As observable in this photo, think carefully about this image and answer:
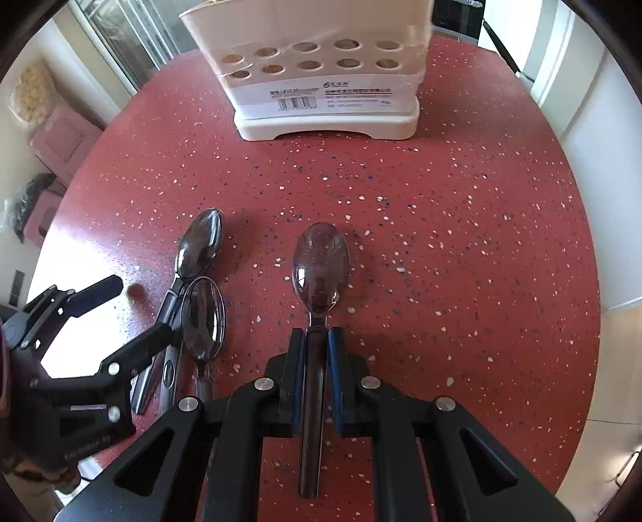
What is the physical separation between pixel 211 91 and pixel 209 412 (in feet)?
1.153

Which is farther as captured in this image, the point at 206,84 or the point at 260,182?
the point at 206,84

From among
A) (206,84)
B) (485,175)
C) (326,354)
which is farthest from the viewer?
(206,84)

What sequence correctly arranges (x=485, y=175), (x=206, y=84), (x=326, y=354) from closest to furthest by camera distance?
1. (x=326, y=354)
2. (x=485, y=175)
3. (x=206, y=84)

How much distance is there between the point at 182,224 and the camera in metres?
0.173

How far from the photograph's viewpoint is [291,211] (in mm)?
160

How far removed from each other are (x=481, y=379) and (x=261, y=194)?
0.621 feet

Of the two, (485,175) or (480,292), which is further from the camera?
(485,175)

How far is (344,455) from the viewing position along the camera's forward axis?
11.1 centimetres

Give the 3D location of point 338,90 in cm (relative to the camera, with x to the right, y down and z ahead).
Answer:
(1.6, -12.3, 13.2)

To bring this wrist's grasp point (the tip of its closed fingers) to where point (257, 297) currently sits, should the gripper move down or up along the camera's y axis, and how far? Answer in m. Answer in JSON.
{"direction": "up", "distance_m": 0.023}

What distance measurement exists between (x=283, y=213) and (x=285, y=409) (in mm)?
123

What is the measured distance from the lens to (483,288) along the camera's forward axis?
0.413 ft

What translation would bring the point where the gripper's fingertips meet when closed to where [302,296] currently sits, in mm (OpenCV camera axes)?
(-8, -25, 4)

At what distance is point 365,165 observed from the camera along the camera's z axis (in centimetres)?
16.3

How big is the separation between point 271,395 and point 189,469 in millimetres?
38

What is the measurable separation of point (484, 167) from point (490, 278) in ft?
0.309

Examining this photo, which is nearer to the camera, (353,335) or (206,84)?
(353,335)

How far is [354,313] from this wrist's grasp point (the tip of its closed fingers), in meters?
0.026

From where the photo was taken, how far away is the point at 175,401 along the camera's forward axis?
133mm

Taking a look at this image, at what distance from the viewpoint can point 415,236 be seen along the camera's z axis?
5.60 inches

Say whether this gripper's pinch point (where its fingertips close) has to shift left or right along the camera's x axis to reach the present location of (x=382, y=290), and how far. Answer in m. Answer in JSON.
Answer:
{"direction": "right", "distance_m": 0.037}

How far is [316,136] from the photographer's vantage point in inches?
7.04

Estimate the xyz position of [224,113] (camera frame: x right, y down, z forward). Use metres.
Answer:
(-0.097, -0.173, 0.213)

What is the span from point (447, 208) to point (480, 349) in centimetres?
9.3

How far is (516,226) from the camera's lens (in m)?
0.133

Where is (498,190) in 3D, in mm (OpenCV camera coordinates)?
(141, -64, 142)
